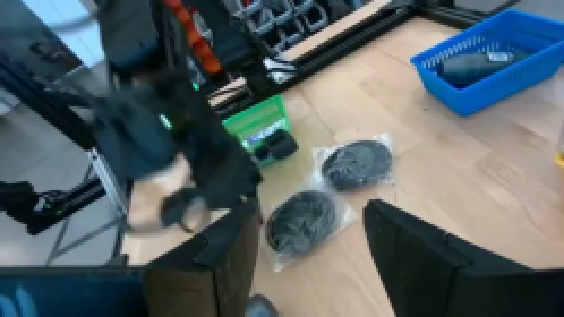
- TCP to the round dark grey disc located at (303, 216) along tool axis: 22.7 cm
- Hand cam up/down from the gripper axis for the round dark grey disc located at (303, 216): down
